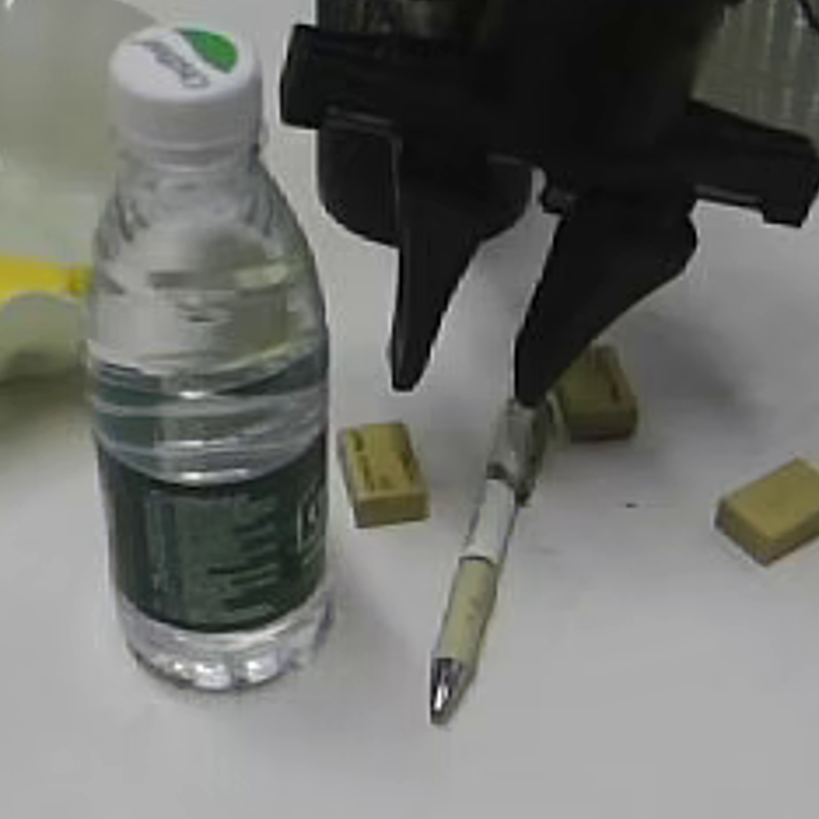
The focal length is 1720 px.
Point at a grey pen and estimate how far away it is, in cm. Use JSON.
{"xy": [519, 446], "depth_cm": 51.7}
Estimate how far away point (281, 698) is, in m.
0.456
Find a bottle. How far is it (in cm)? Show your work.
Position in the image: (208, 323)
Endpoints: (89, 358), (327, 358)
Size in pixels = 327 - 89 = 238 px
True size ≈ 5.4 cm
Distance from the camera = focal length * true size / size in pixels = 1720 * 5.4 / 238 = 39.0 cm
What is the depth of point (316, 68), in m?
0.432
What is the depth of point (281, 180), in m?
0.625
